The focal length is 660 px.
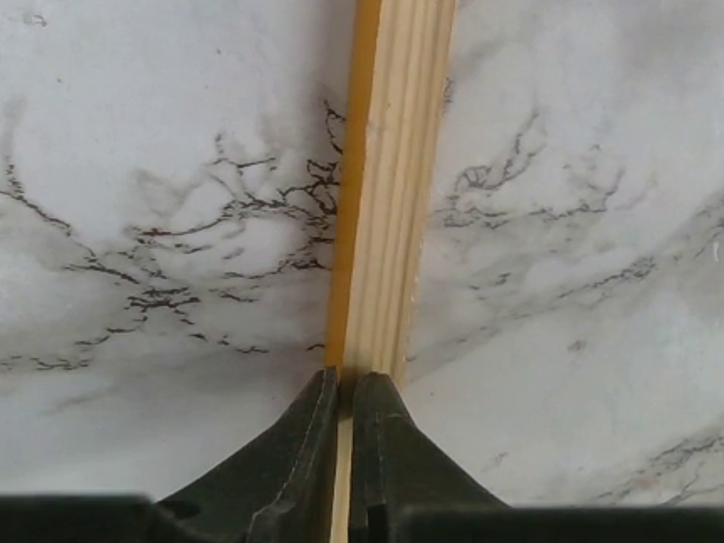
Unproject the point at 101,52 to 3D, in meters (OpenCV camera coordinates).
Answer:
(-0.051, -0.043, 0.132)

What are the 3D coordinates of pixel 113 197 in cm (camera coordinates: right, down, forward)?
(-5.2, -1.5, 14.1)

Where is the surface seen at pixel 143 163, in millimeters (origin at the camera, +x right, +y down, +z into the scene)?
(-46, -22, 140)

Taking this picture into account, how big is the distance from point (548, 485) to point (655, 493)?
4.7 centimetres

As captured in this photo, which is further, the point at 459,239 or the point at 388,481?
the point at 459,239

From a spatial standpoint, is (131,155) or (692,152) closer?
(131,155)

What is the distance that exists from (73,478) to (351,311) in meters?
0.079

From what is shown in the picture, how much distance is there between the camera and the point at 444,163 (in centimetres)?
15.9

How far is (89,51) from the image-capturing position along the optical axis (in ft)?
0.430

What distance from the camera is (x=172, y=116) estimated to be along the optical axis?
139mm

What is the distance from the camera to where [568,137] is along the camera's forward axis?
16.7 cm

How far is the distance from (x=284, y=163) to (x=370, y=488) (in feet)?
0.283

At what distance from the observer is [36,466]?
155 millimetres

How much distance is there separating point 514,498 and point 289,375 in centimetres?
8.9

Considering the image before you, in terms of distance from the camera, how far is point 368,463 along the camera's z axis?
3.57 inches

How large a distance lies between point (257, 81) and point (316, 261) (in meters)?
0.043

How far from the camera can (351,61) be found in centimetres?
14.6

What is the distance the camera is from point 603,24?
16.0 cm

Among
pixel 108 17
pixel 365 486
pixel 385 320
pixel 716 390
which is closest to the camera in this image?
pixel 365 486

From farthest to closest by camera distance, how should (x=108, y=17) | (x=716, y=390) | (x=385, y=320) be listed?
(x=716, y=390)
(x=385, y=320)
(x=108, y=17)

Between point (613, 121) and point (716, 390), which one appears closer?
point (613, 121)

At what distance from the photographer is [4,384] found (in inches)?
5.77

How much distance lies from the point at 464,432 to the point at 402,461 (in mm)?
103
